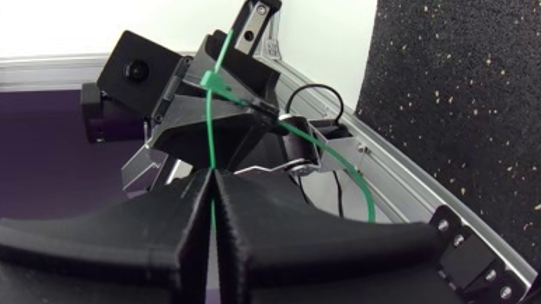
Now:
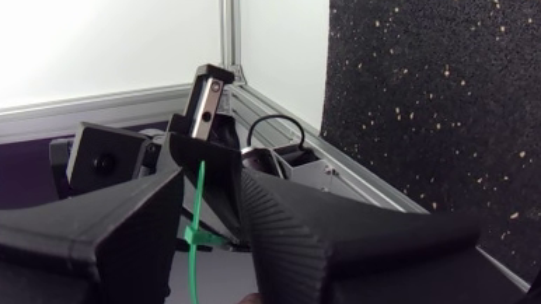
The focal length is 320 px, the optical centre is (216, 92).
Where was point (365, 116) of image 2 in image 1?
[403, 98]
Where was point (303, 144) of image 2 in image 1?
[338, 120]
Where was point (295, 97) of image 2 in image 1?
[333, 74]
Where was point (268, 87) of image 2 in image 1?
[305, 64]
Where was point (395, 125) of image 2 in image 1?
[433, 108]
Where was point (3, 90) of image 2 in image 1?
[34, 37]
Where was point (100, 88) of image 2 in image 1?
hidden
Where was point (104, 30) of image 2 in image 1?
out of view
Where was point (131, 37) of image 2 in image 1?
out of view
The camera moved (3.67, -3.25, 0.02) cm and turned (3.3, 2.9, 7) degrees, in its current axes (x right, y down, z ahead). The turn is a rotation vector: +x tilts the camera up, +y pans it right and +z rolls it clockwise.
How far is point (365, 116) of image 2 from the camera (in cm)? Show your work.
Match in image 1: (403, 98)
Lens distortion: too large to triangulate
Depth ~ 38.9 cm
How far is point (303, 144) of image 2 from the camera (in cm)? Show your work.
Match in image 1: (338, 120)
Lens distortion: too large to triangulate
Depth ~ 49.1 cm
